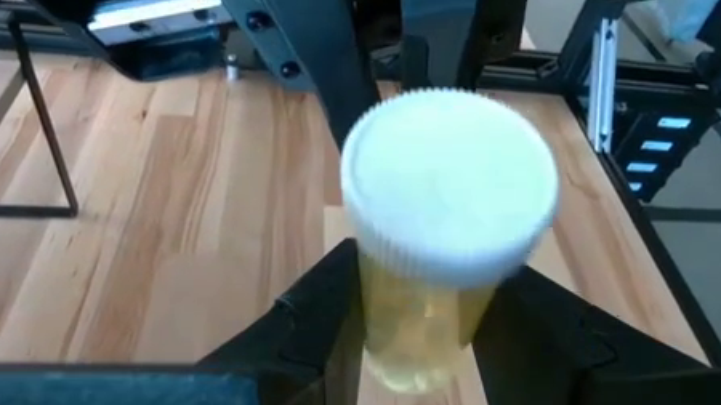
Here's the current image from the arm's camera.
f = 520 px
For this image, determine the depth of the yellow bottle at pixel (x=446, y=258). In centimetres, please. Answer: 6.5 centimetres.
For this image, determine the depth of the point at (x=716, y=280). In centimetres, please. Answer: 168.1 centimetres.
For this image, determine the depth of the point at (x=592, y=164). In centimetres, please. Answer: 57.5 centimetres.
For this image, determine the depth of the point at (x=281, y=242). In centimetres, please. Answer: 44.5 centimetres.
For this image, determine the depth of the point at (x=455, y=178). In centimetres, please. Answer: 6.9 centimetres.
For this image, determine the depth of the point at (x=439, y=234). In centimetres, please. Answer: 6.5 centimetres.
